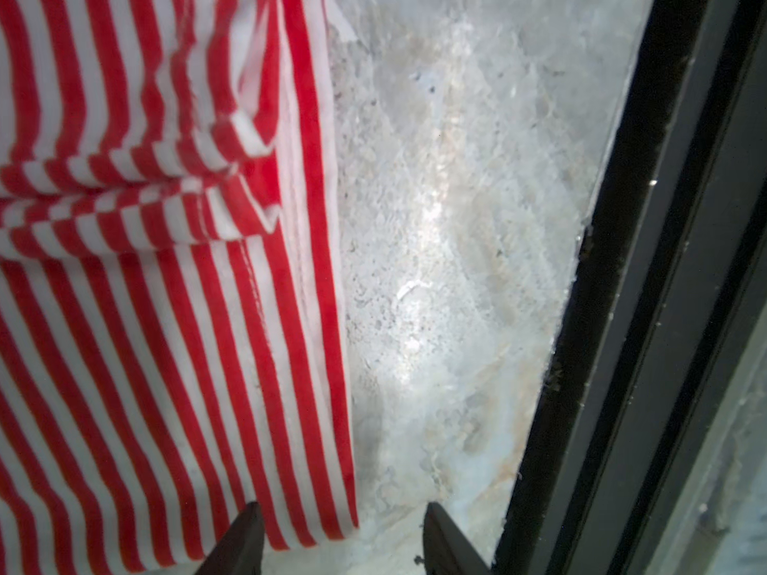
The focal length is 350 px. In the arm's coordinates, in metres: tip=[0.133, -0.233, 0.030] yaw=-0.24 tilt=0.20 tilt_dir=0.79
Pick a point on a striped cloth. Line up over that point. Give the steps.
Striped cloth: at (100, 365)
Going straight down, the gripper lands at: (339, 462)
Error right in the picture ~ -0.069 m
Error up in the picture ~ 0.035 m
Picture right, in the arm's axes = (cos(yaw), sin(yaw)) = (cos(-0.24), sin(-0.24)) = (0.971, -0.238)
Picture up, in the arm's axes = (-sin(yaw), cos(yaw)) = (0.238, 0.971)
Move = error right * picture right + error up * picture up = -0.069 * (0.971, -0.238) + 0.035 * (0.238, 0.971) = (-0.059, 0.050) m
New position = tip + move = (0.133, -0.233) + (-0.059, 0.050) = (0.074, -0.183) m
Length of the move = sqrt((-0.059)**2 + 0.050**2) = 0.077 m
Lined up before the move (within 0.02 m)? 0.077 >= 0.02, so no
